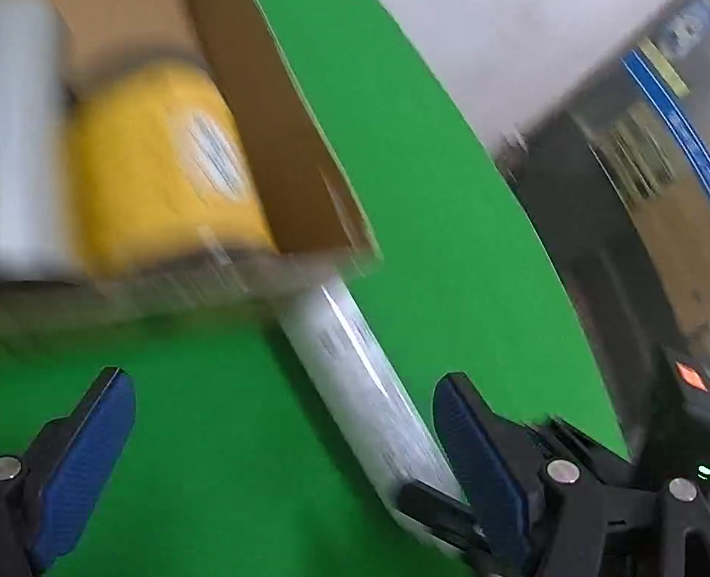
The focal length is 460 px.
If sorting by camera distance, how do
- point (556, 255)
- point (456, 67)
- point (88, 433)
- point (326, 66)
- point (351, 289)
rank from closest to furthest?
point (88, 433) → point (351, 289) → point (326, 66) → point (456, 67) → point (556, 255)

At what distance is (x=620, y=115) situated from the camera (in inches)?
73.60

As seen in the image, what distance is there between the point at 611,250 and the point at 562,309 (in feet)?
6.00

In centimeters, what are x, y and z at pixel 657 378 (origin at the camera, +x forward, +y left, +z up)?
(18.1, -14.5, -4.5)

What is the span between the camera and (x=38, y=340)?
0.459 feet

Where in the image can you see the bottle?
[362,390]

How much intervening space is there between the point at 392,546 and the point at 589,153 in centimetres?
228.1

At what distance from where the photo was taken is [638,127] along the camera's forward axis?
1.82 metres

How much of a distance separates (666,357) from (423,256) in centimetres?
23.1

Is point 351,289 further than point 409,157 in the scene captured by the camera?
No

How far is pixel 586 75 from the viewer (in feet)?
6.17

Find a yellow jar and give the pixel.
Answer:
[159, 163]

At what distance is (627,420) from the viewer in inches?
79.29

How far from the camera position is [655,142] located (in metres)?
1.77

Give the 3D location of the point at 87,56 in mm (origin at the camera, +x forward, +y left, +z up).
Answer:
(235, 171, 151)

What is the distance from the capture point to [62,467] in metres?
0.07

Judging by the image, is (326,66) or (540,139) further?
(540,139)

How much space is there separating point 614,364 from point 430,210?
212.4 centimetres

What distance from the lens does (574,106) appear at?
202.8cm
